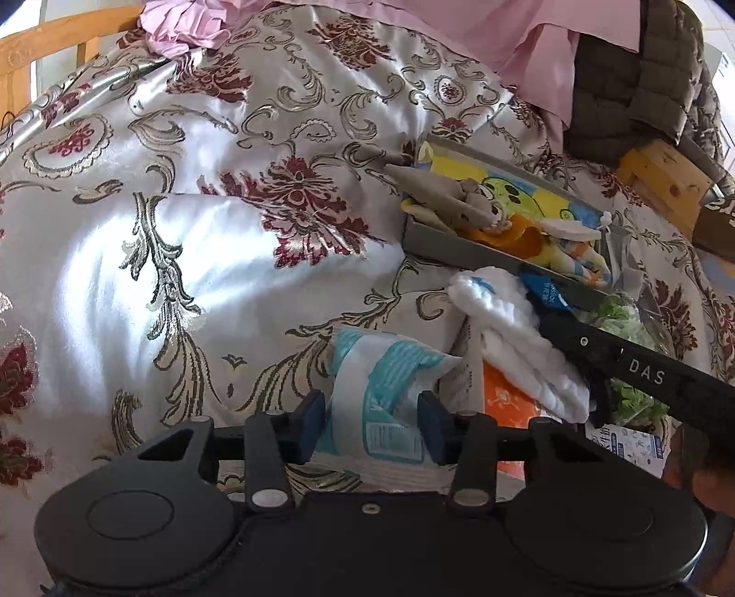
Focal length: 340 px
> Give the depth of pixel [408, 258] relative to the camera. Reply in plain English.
Maybe 32.1 centimetres.
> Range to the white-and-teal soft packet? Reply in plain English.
The white-and-teal soft packet sits about 13.7 centimetres away.
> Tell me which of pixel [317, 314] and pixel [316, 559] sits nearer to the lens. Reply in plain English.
Pixel [316, 559] is in front.
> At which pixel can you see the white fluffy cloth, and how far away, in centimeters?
[515, 331], 19.7 centimetres
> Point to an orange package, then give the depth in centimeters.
[506, 395], 18.4 centimetres
